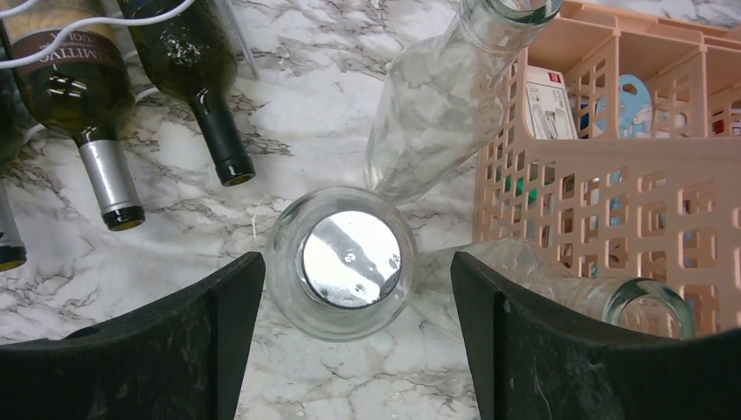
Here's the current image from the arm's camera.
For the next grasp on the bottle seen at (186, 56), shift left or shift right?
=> Going by the photo, left.
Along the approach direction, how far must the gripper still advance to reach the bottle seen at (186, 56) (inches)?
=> Around 8 inches to go.
